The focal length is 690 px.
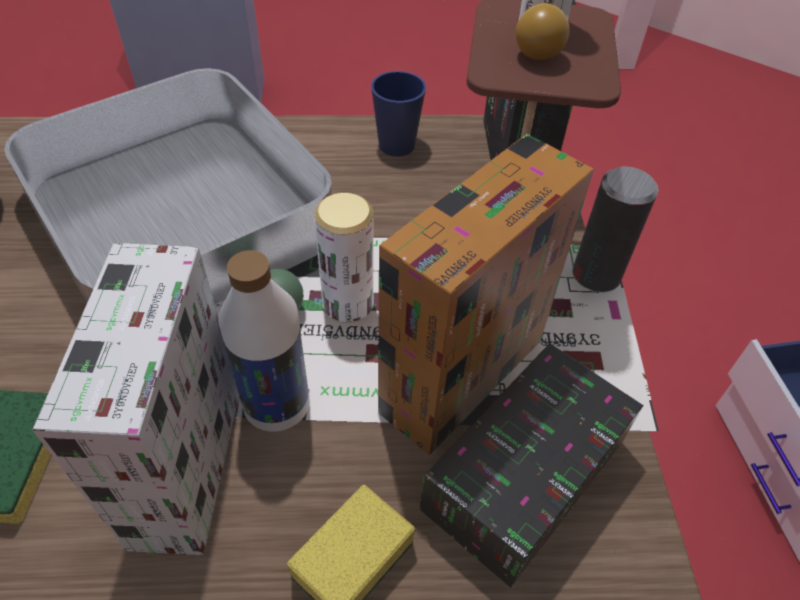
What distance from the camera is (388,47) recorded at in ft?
8.816

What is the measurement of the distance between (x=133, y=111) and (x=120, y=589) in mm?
558

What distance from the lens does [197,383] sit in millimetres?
508

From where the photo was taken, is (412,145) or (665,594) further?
(412,145)

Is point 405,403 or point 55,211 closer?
point 405,403

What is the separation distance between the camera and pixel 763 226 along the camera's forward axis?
2.096m

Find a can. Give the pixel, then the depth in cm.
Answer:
(614, 228), 66.3 cm

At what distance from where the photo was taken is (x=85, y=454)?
419mm

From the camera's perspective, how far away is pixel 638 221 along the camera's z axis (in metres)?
0.655

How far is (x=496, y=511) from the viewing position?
510mm

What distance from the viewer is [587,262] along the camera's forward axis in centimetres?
71.2

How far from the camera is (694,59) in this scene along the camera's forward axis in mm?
2695

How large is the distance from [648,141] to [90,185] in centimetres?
199.9

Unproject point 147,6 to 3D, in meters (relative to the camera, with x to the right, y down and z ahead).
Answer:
(-0.775, -0.901, 2.110)

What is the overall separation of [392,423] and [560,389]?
154mm

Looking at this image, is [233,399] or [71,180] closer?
[233,399]

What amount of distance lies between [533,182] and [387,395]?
0.221 metres

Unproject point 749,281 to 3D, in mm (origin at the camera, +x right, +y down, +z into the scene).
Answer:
(991, -52, 1950)

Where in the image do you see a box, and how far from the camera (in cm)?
(527, 461), 53.7 cm
